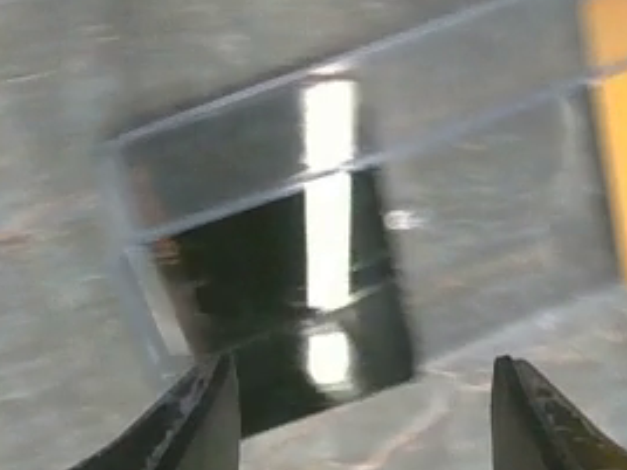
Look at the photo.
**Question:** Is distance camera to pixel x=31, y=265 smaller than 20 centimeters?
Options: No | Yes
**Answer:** No

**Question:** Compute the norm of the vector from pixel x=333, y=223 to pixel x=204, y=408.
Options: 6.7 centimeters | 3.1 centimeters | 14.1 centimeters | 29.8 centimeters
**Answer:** 14.1 centimeters

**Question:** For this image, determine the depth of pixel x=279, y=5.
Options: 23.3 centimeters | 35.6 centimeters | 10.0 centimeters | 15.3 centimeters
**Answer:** 23.3 centimeters

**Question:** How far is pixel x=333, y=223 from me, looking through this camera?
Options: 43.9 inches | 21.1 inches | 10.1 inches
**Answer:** 10.1 inches

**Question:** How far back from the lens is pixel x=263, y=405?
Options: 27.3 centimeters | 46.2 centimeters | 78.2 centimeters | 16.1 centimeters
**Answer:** 27.3 centimeters

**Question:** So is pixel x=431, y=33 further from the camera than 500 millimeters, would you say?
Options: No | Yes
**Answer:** No

